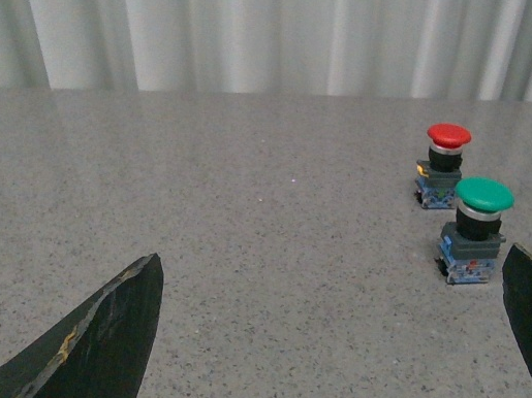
Does the green-capped button exceed the width that fits between gripper fingers opened to 0.05 metres? Return a boolean.
=> False
Move the green-capped button, not the camera: which way, horizontally, gets it centred in the image?
=> Left
